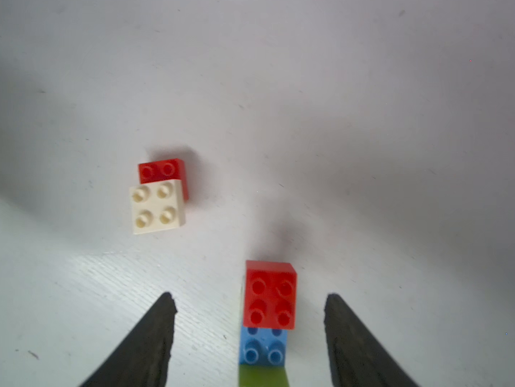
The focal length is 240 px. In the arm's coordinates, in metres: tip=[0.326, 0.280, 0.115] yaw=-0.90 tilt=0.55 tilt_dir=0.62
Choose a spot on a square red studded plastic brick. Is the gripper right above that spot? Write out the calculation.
Square red studded plastic brick: at (270, 278)
Spot straight below the gripper: (240, 247)
Offset right in the image ≈ 0.018 m
Offset up in the image ≈ -0.006 m
Image right, in the arm's axes = (cos(yaw), sin(yaw)) = (cos(-0.90), sin(-0.90)) = (0.622, -0.783)
Image up, in the arm's axes = (-sin(yaw), cos(yaw)) = (0.783, 0.622)
Move = offset right × image right + offset up × image up = 0.018 × (0.622, -0.783) + (-0.006) × (0.783, 0.622) = (0.006, -0.018) m
New position = tip + move = (0.326, 0.280) + (0.006, -0.018) = (0.332, 0.262) m
Length of the move = √(0.006² + (-0.018)²) = 0.019 m
Lined up (within 0.02 m)? 0.019 < 0.02, so yes
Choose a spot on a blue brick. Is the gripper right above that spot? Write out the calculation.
Blue brick: at (263, 342)
Spot straight below the gripper: (240, 247)
Offset right in the image ≈ 0.016 m
Offset up in the image ≈ -0.051 m
Image right, in the arm's axes = (cos(yaw), sin(yaw)) = (cos(-0.90), sin(-0.90)) = (0.622, -0.783)
Image up, in the arm's axes = (-sin(yaw), cos(yaw)) = (0.783, 0.622)
Move = offset right × image right + offset up × image up = 0.016 × (0.622, -0.783) + (-0.051) × (0.783, 0.622) = (-0.030, -0.044) m
New position = tip + move = (0.326, 0.280) + (-0.030, -0.044) = (0.296, 0.236) m
Length of the move = √((-0.030)² + (-0.044)²) = 0.053 m
Lined up (within 0.02 m)? 0.053 ≥ 0.02, so no
